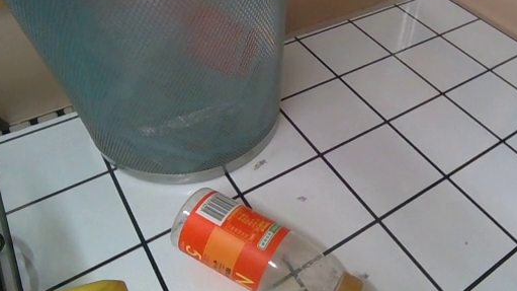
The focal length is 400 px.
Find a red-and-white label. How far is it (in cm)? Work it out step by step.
Position in the image: (230, 237)
Edge pixels: (189, 215), (269, 259)
Span in the image = √((269 − 189)² + (259 − 215)²) = 91 px
Real span ≈ 7.4 cm
Depth = focal length × real span ÷ span in the image = 400 × 7.4 ÷ 91 = 32.5 cm
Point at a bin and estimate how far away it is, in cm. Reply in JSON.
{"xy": [160, 39], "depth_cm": 27.5}
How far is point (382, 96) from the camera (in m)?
0.521
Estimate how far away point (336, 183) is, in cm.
42.6
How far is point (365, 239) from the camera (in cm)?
38.4
